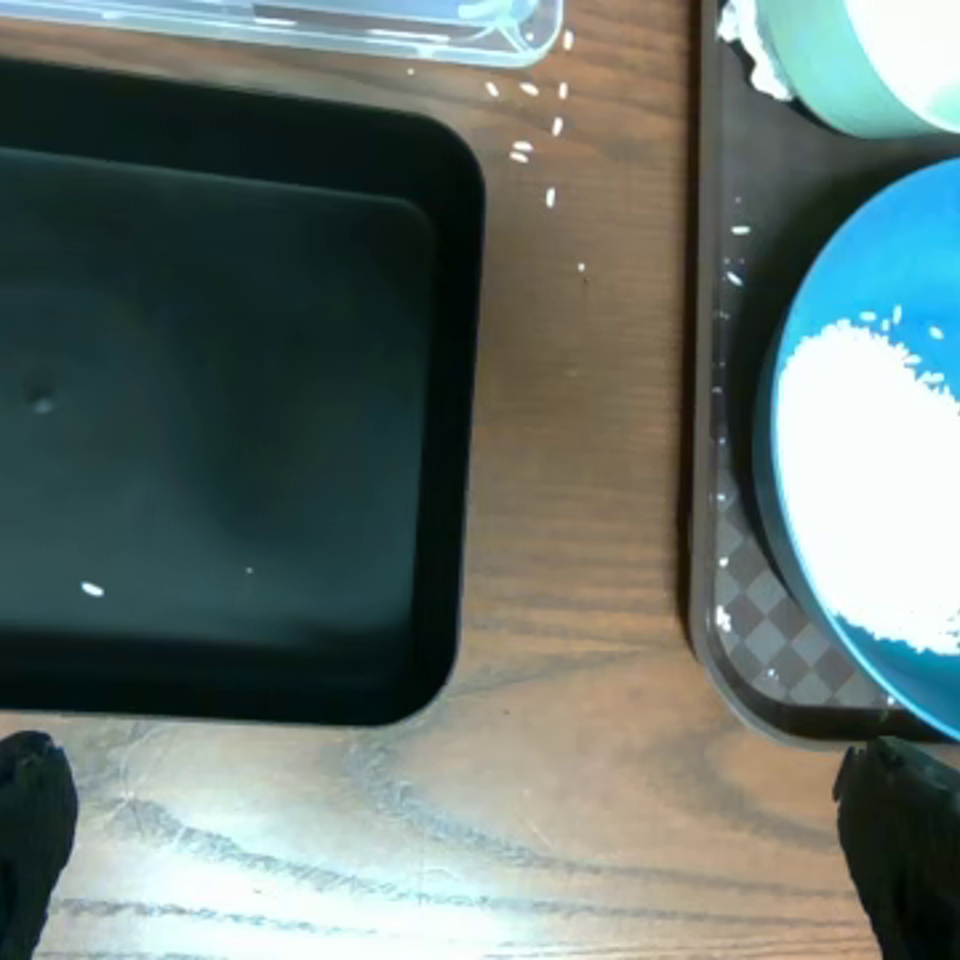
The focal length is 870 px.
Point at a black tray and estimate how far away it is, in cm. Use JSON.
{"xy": [36, 310], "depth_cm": 27.5}
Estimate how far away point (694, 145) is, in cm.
32.4
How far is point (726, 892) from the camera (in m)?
0.29
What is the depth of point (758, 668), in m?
0.30
